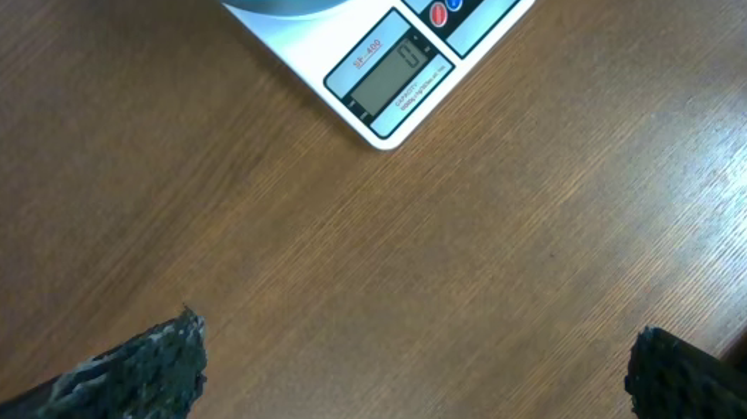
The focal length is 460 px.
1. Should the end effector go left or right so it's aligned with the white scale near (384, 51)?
Left
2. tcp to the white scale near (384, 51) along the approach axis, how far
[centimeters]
23 cm
